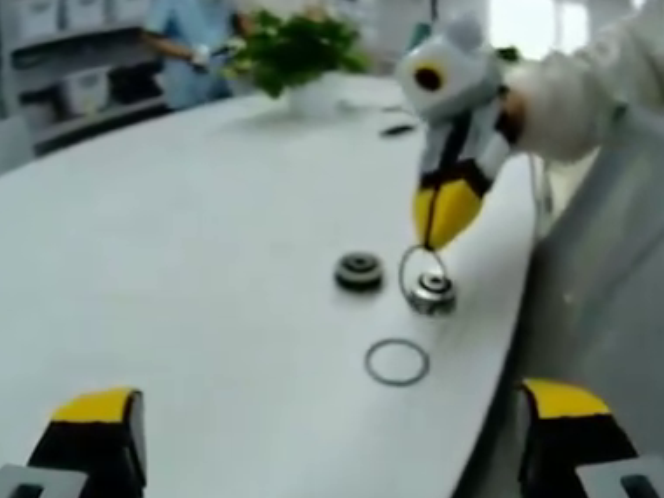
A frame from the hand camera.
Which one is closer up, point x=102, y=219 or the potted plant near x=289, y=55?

Point x=102, y=219 is in front.

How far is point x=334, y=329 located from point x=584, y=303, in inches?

Just about 7.5 in.

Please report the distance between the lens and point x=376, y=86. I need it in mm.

About 1539 mm from the camera.

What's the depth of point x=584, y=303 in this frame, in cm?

The camera is 22.7 cm from point x=584, y=303.

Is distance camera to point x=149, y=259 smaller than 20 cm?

no

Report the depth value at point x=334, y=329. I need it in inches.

The camera is 11.1 in from point x=334, y=329.

